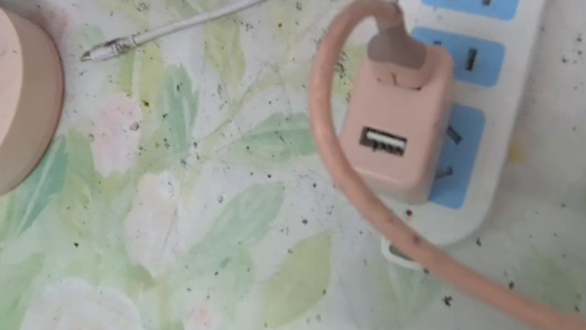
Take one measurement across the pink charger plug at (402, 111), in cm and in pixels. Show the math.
Physical size: about 2.8 cm
Opposite edges: (351, 96), (448, 125)
Size in the image = sqrt((448 - 351)^2 + (125 - 96)^2) = 101 px
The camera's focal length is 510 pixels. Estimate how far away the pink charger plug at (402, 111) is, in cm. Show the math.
Depth = focal length * physical size / size in the image = 510 * 2.8 / 101 = 14.1 cm
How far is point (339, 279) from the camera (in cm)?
21.0
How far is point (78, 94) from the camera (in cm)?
27.7
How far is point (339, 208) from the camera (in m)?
0.216
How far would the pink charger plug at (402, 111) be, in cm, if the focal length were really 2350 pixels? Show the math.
Depth = focal length * physical size / size in the image = 2350 * 2.8 / 101 = 65.1 cm
